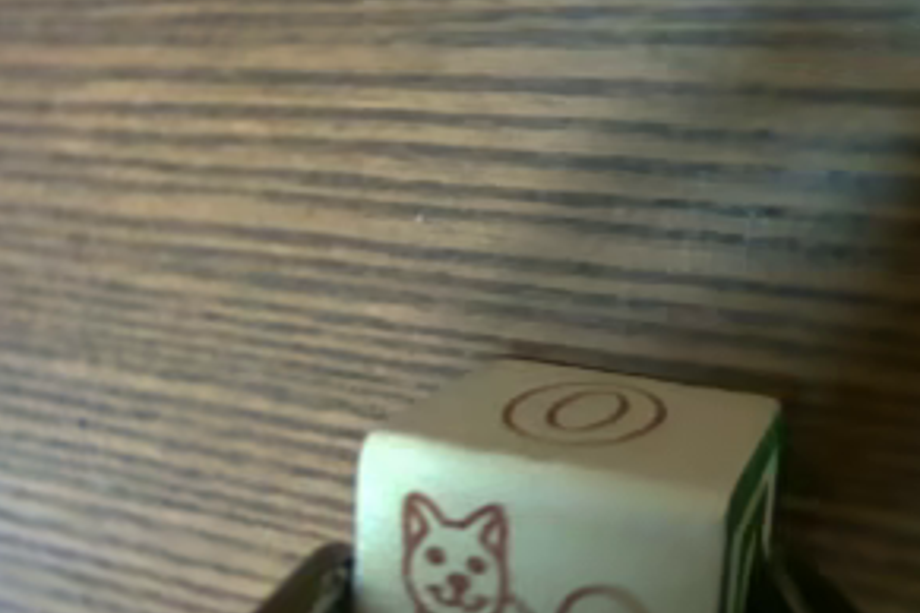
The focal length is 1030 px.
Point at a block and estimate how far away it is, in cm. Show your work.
Location: (570, 485)
Opposite edges: (358, 556), (737, 611)
Apparent size = sqrt((737 - 358)^2 + (611 - 556)^2) = 383 px
Real size: about 3.0 cm
Distance = focal length * real size / apparent size = 1030 * 3.0 / 383 = 8.1 cm
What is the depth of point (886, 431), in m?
0.10
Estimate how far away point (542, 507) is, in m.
0.08
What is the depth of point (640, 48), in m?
0.10
